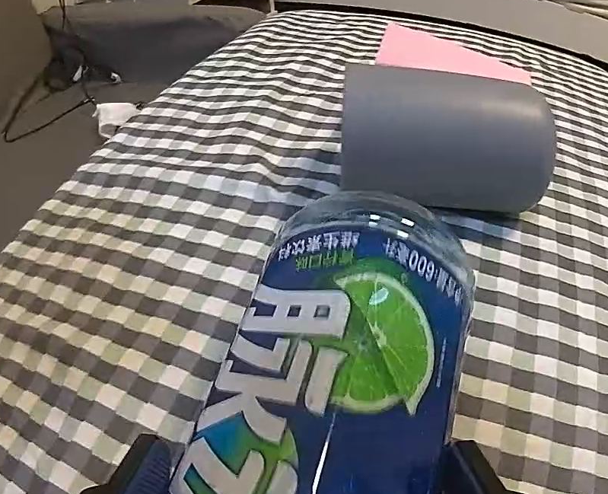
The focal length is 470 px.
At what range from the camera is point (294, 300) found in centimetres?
11.3

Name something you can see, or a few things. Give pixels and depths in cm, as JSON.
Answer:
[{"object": "checkered table", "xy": [126, 266], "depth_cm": 21.8}, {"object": "drink bottle", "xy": [332, 410], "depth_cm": 9.1}]

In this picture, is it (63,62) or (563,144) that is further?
(63,62)

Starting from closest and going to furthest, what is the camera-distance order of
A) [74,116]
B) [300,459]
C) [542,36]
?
[300,459]
[74,116]
[542,36]

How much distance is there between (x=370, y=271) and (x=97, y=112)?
732 millimetres

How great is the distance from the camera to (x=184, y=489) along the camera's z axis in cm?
8.8

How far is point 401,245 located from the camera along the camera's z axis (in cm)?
11.9

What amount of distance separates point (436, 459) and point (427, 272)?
4.7 cm

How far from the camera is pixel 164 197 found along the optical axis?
0.254 metres

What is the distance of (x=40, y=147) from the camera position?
28.47 inches

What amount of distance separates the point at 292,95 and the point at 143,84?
641 millimetres

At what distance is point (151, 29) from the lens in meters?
0.801

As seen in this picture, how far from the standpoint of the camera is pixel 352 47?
1.337 feet

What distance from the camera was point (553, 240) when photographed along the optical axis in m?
0.219

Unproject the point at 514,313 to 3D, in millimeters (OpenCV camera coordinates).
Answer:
(91, 26, 187)

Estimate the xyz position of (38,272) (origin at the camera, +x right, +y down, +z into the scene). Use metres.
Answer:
(-0.140, 0.009, 0.221)

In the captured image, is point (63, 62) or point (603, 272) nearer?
point (603, 272)

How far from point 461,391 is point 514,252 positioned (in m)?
0.085
